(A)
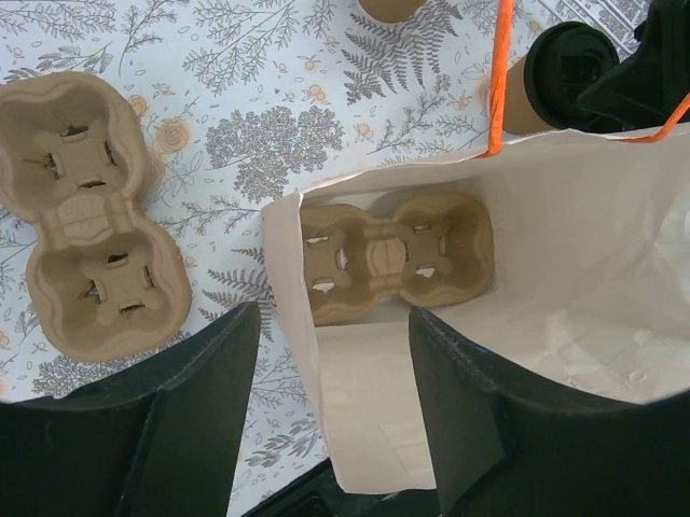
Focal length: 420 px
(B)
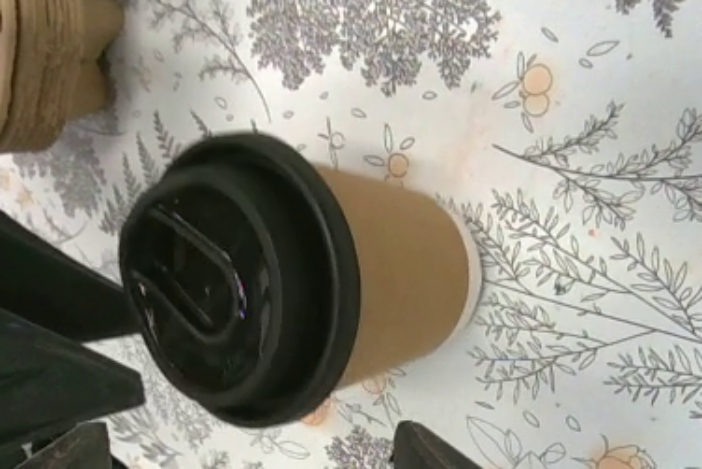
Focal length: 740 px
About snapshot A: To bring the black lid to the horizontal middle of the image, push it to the left.
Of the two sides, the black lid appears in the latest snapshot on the left.
